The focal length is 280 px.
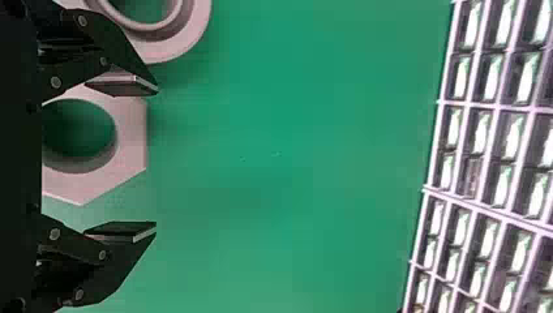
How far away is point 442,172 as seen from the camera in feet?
1.66

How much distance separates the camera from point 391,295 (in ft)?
1.92

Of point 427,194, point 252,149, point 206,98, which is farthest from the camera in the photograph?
point 427,194

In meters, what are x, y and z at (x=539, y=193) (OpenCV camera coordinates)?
(0.371, 0.049, 0.396)

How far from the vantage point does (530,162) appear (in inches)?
15.70

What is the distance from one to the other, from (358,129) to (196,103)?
233 mm

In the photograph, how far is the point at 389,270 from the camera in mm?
556

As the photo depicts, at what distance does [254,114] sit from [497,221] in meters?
0.42

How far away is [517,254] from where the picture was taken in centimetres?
42.9

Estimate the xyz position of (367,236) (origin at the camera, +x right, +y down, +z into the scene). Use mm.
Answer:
(154, 134, 484)

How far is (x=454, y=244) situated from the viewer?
50.5cm

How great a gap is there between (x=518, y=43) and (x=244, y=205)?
1.431ft

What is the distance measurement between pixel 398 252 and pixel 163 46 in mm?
547

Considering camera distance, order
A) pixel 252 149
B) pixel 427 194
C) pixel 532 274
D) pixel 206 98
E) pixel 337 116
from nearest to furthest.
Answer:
pixel 206 98 < pixel 252 149 < pixel 337 116 < pixel 532 274 < pixel 427 194

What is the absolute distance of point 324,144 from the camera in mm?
376

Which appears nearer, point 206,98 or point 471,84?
point 206,98

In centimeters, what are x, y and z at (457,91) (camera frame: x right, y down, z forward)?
(29.9, -11.2, 46.6)

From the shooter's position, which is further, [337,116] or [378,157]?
[378,157]

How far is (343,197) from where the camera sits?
16.70 inches

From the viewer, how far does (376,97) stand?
40.9 centimetres

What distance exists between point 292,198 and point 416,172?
0.917 feet

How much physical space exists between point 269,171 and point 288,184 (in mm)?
37

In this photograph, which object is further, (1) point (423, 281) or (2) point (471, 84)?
(1) point (423, 281)
